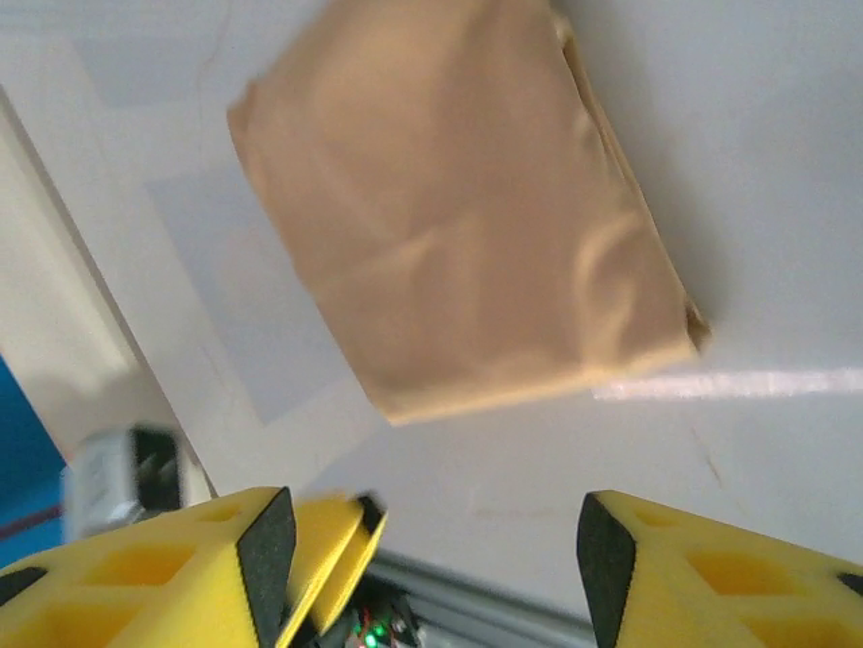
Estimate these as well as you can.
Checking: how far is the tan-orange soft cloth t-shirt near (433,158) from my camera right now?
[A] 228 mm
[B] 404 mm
[A]

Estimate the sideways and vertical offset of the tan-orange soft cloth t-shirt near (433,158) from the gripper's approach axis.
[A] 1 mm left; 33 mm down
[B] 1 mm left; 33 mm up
[B]

